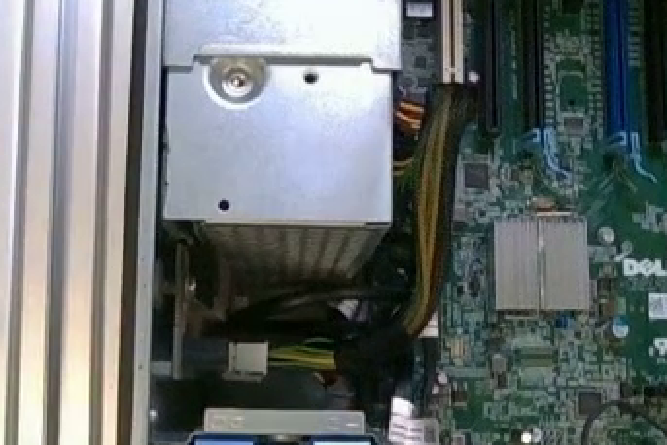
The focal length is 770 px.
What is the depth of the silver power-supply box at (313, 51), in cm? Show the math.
Physical span ≈ 6.4 cm
Endpoints: (164, 51), (399, 51)
Span in pixels = 399 − 164 = 235 px
Depth = focal length × physical span / span in pixels = 770 × 6.4 / 235 = 21.0 cm
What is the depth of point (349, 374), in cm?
28.5
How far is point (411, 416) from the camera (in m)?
0.290
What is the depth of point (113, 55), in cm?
38.3
